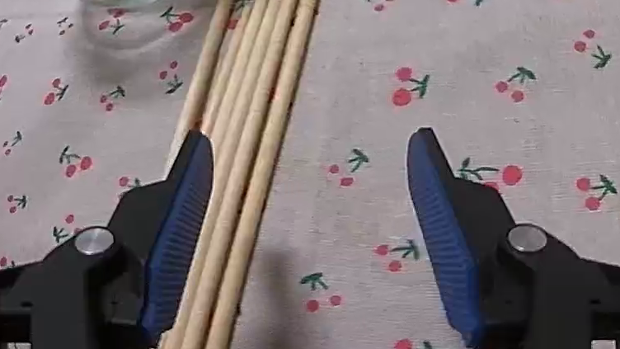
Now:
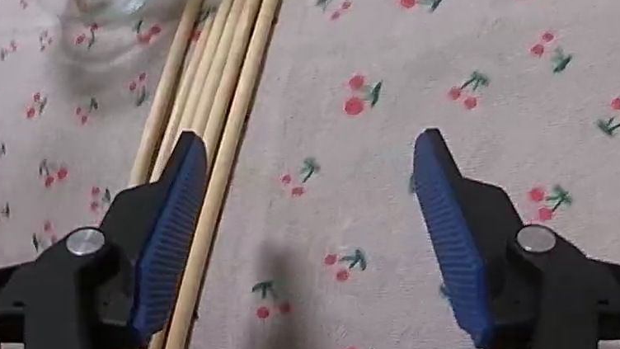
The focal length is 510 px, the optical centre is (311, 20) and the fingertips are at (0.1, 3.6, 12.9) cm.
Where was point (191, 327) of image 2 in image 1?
[235, 322]
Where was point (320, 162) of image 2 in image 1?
[369, 152]
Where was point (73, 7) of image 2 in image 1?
out of view
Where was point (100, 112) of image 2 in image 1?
[127, 100]
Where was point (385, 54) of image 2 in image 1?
[432, 47]
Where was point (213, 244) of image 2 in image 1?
[258, 235]
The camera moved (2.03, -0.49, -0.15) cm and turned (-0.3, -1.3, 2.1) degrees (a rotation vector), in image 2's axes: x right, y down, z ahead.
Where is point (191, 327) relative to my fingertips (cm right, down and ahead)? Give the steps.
In image 1: (235, 322)
Lens distortion: too large to triangulate
Estimated depth ~ 13.5 cm
Right of the camera ~ -3.8 cm
Down from the camera ~ 9.6 cm
Offset = (right, down, depth) - fingertips = (-3.8, 9.6, 13.5) - (0.1, 3.6, 12.9) = (-3.9, 6.0, 0.6) cm
Between the fingers? no
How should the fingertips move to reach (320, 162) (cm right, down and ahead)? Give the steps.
In image 1: (369, 152)
Lens distortion: small
Without the rotation = (369, 152) rotated by (0.3, 1.3, -2.1) degrees = (385, 147)
Shift in x = 385 - 320 = 65 px
Pixels from centre = 385 - 311 = 74 px
Depth = (focal length * move right - pixels from centre * move ahead) / shift = (510 * 2.03 - 74 * (-0.15)) / 65 = (1035.3 - (-11.1)) / 65 = 1046.4 / 65 = 16.1 cm
Right of the camera = (x - centre x) * depth / focal length = (320 - 311) * 16.1 / 510 = 0.3 cm
Down from the camera = (y - centre y) * depth / focal length = (162 - 20) * 16.1 / 510 = 4.5 cm
Offset = (right, down, depth) - fingertips = (0.3, 4.5, 16.1) - (0.1, 3.6, 12.9) = (0.2, 0.9, 3.2) cm
Between the fingers? no
